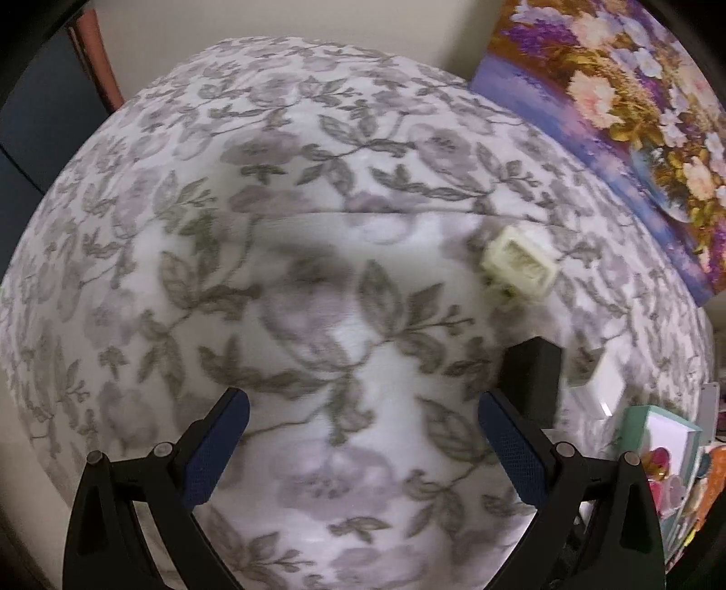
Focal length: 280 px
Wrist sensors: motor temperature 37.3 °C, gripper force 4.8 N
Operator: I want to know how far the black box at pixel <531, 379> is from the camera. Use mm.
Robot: ~130 mm.
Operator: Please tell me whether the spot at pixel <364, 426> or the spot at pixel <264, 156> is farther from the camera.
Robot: The spot at pixel <264, 156>.
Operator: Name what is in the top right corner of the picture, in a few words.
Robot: A colorful picture of flowers
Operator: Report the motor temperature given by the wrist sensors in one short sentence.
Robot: The motor temperature is 37.3 °C.
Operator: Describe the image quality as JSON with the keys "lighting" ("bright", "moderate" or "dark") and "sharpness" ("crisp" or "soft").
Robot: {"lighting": "moderate", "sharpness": "soft"}
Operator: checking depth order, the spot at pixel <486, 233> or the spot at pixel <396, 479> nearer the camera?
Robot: The spot at pixel <396, 479>.
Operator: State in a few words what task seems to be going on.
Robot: Possibly picking up small tabletop objects
